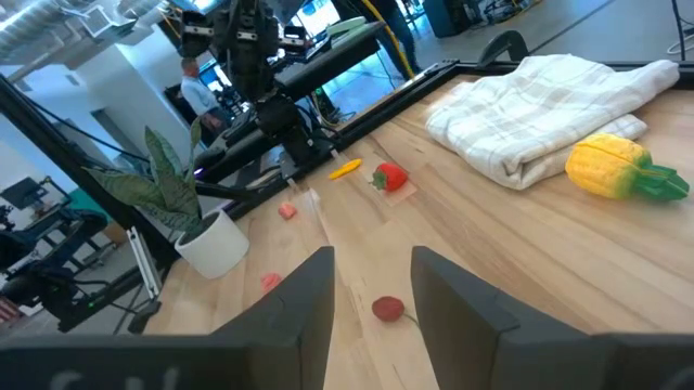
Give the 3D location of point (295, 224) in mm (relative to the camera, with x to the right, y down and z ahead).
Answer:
(-79, 46, 570)

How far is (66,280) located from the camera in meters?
0.751

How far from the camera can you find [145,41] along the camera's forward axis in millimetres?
4095

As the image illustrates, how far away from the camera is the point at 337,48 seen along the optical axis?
1.015 meters

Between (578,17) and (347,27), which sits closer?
(347,27)

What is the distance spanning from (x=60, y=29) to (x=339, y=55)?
4193 mm

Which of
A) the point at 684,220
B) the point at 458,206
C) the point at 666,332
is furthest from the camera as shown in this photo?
the point at 458,206

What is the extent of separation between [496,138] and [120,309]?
81.1 cm

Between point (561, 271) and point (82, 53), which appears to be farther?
point (82, 53)

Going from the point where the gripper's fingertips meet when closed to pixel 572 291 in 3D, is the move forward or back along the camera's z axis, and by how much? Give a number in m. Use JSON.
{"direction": "forward", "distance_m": 0.132}

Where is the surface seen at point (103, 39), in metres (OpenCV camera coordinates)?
(-2.630, -1.718, 3.796)

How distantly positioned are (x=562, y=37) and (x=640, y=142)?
313.6 cm

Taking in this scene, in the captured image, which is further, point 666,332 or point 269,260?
point 269,260

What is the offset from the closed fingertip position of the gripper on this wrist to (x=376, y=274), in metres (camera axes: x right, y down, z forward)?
(0.023, 0.062, 0.256)

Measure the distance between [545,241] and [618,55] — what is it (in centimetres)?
256.2

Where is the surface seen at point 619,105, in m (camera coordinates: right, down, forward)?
(0.265, -0.088, 0.334)

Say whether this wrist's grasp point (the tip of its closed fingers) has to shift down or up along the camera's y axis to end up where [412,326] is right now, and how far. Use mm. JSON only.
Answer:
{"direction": "down", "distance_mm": 89}

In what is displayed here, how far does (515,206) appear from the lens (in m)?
0.337

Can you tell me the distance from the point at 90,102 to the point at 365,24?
4.241 meters

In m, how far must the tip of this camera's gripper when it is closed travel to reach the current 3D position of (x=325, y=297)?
0.032

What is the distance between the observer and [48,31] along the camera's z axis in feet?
11.862

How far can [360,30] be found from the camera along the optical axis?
1001mm

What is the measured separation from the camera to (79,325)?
752 mm

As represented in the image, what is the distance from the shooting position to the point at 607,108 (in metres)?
0.337

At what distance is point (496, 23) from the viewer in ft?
13.703

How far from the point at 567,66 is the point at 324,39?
30.70 inches

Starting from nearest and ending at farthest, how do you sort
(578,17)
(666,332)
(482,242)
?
1. (666,332)
2. (482,242)
3. (578,17)
